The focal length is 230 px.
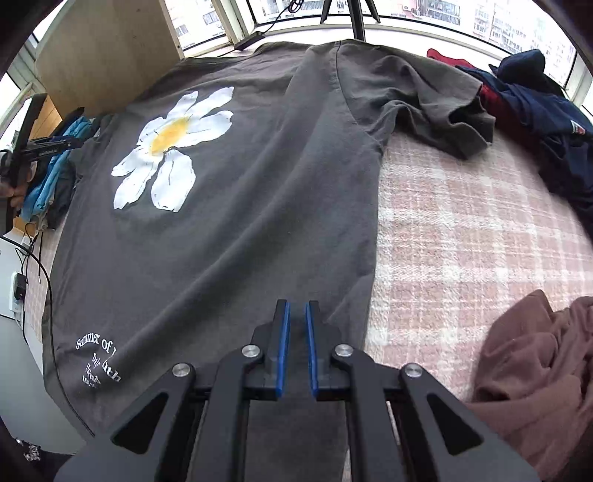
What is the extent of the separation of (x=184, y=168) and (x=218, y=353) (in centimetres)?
17.6

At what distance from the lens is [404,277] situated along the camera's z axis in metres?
0.138

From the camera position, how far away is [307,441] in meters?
0.106

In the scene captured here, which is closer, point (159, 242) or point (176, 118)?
point (159, 242)

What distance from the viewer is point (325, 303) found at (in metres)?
0.136

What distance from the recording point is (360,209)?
15.4 cm

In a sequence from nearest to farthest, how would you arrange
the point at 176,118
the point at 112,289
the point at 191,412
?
the point at 191,412 < the point at 112,289 < the point at 176,118

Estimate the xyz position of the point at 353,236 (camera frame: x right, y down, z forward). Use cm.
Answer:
(3.7, -0.7, 14.8)

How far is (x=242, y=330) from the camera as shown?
0.460ft

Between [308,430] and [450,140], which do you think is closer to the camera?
[308,430]

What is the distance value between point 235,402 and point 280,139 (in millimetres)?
192

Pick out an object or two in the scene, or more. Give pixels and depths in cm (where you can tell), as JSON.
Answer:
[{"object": "plaid blanket", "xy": [463, 230], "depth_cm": 13.9}, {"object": "navy garment", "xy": [537, 108]}, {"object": "dark grey T-shirt", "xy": [259, 193], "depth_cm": 17.0}]

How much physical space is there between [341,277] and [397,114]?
15.7cm

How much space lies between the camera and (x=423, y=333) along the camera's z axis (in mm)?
124

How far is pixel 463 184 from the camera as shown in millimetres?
149

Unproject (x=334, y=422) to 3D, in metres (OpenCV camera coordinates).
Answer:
(0.022, 0.107, 0.108)

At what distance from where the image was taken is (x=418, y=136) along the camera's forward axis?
0.167m

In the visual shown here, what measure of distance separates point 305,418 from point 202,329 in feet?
0.300
